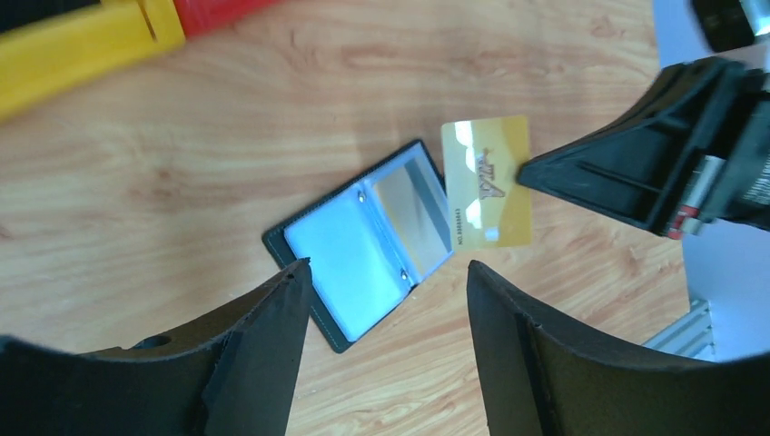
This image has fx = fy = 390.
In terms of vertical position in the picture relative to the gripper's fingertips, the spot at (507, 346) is further down.
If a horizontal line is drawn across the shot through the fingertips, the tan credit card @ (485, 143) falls above it.
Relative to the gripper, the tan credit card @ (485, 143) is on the right.
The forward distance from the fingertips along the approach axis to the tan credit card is 11 centimetres.
